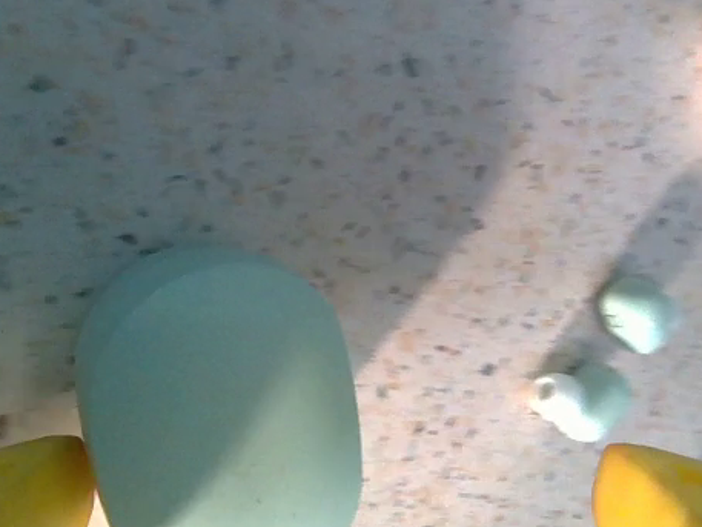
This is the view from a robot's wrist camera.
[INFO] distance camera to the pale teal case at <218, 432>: 8 cm.
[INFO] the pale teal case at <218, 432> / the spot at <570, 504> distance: 13 cm.
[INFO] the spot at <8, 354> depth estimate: 9 cm.
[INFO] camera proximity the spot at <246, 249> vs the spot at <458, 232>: The spot at <246, 249>.
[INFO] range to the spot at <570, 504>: 18 cm.
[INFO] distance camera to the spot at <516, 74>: 13 cm.
